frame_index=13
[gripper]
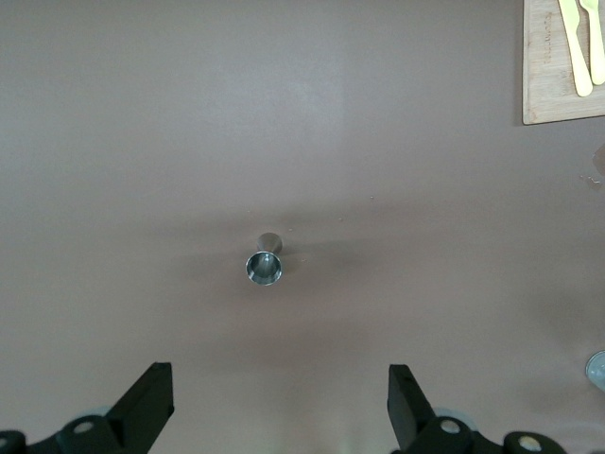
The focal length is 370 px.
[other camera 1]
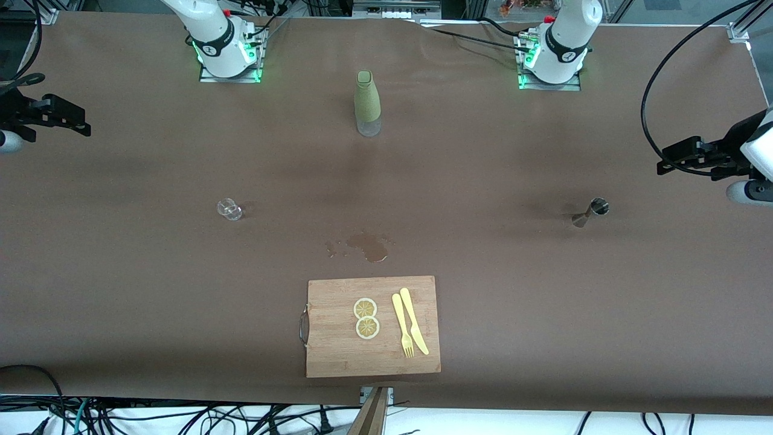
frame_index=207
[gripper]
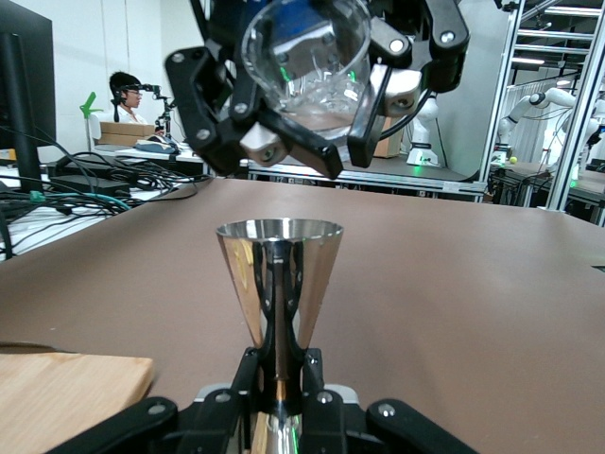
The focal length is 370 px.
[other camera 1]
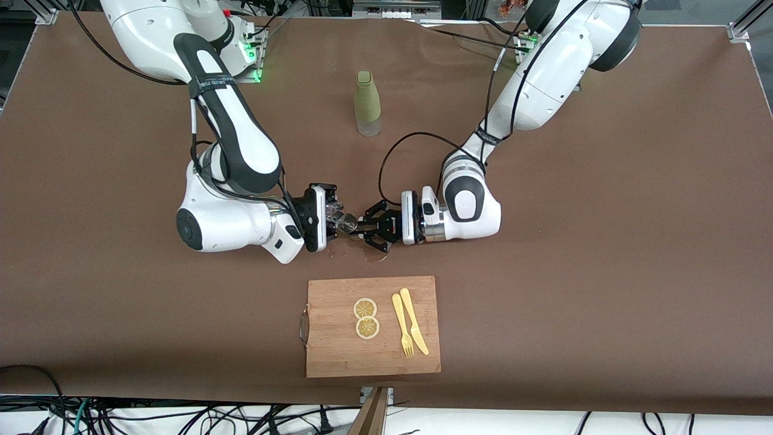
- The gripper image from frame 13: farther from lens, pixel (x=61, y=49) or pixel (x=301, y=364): pixel (x=301, y=364)
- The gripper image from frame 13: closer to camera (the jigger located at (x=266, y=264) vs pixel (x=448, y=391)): the jigger located at (x=266, y=264)
